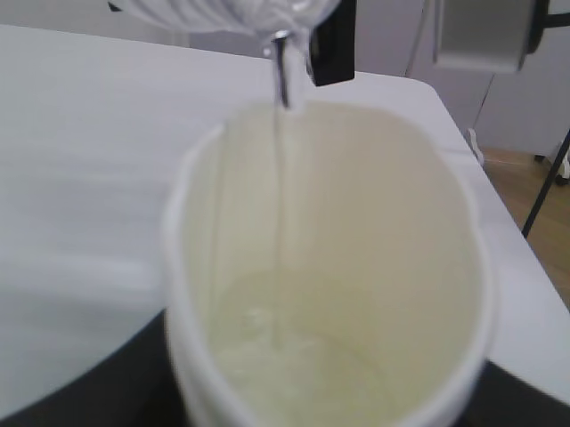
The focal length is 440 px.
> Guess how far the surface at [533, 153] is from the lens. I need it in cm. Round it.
roughly 165cm
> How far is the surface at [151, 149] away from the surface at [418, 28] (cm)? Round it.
roughly 117cm
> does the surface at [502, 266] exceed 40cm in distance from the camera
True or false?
false
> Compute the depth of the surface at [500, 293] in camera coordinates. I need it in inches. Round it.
roughly 8in
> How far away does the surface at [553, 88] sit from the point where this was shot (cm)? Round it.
roughly 150cm
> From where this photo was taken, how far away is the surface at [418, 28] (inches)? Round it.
roughly 50in
